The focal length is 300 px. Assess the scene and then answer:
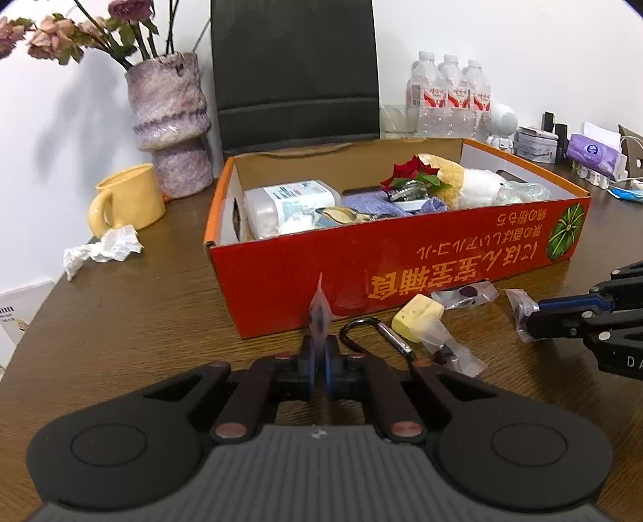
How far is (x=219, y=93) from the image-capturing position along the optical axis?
0.374 m

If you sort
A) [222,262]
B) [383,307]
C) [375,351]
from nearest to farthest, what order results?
[222,262] < [375,351] < [383,307]

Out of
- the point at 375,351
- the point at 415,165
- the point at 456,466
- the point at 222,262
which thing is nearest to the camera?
the point at 456,466

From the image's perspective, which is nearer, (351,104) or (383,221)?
(383,221)

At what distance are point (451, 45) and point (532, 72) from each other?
0.921ft

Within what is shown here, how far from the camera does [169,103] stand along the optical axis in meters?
0.357

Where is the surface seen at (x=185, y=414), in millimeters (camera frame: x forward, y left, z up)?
(62, 33, -35)

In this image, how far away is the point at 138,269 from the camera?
10.90 inches

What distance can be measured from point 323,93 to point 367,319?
374 millimetres

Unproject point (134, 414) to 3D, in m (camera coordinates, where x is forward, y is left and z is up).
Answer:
(0.057, 0.045, -0.036)

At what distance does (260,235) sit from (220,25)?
35.0 cm

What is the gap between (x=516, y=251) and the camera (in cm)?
20.1

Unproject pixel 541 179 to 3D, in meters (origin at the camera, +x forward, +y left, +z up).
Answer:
(0.256, -0.246, 0.100)

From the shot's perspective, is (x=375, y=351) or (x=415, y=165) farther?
(x=415, y=165)

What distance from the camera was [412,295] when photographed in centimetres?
19.8

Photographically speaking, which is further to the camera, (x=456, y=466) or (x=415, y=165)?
(x=415, y=165)

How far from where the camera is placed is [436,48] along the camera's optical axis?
0.477 metres

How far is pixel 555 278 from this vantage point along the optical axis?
0.692 feet

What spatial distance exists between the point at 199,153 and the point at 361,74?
0.964 feet

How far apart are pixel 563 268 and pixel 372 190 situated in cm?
25.8

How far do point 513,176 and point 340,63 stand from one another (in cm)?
30.2

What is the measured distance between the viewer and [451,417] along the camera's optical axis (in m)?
0.061

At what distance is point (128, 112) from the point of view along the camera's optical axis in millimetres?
439
